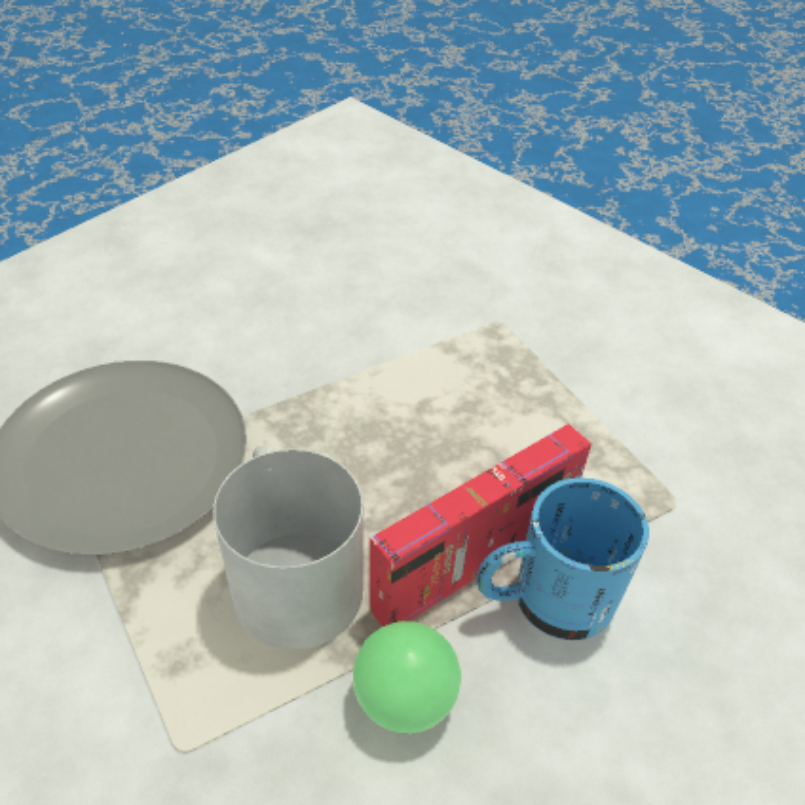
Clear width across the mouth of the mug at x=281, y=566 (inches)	3.5
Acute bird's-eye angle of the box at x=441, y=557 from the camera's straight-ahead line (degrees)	52
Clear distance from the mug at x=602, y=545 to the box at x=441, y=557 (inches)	0.4
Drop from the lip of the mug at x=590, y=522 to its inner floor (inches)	3.2
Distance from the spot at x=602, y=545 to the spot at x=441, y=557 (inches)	4.8
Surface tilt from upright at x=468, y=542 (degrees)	0
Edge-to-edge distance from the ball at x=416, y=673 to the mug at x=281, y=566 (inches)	1.2
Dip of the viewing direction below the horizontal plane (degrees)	46
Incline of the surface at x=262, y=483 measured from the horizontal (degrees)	90
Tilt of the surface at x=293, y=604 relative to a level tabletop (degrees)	90
